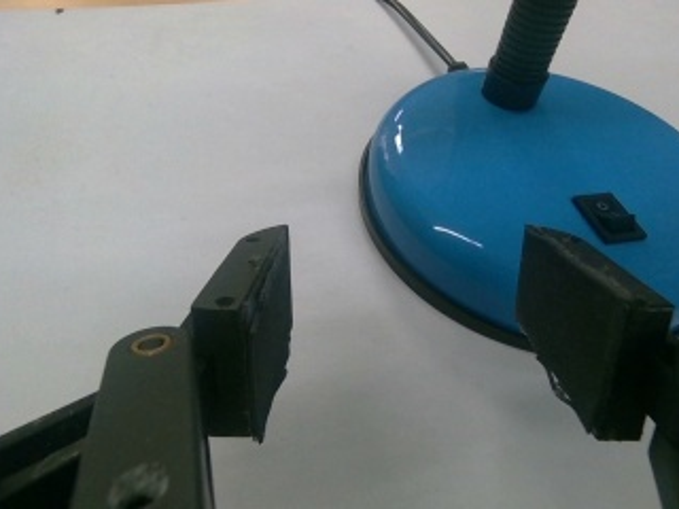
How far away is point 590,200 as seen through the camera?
151mm

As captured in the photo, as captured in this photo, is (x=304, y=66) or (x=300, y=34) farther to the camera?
(x=300, y=34)

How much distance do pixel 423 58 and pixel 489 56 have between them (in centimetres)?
4.2

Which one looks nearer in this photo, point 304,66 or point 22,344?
point 22,344

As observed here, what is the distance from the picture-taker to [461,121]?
18.0 cm

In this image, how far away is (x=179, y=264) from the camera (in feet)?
0.519

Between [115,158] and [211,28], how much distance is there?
120mm

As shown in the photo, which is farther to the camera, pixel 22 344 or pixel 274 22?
pixel 274 22

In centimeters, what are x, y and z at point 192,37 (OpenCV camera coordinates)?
(-8.2, -12.1, 25.9)

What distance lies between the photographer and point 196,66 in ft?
0.787

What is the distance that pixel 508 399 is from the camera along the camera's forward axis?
0.436 ft

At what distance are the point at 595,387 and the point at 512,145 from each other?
0.392 ft

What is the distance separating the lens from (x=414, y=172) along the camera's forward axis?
0.160 m

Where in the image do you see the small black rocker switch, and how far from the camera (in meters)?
(607, 215), 0.146 meters

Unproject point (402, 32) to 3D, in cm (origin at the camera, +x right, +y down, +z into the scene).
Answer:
(3.9, -13.6, 28.0)

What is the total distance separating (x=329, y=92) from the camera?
0.232 metres

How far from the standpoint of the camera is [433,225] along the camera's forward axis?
147 mm

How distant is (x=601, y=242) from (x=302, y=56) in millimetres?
185
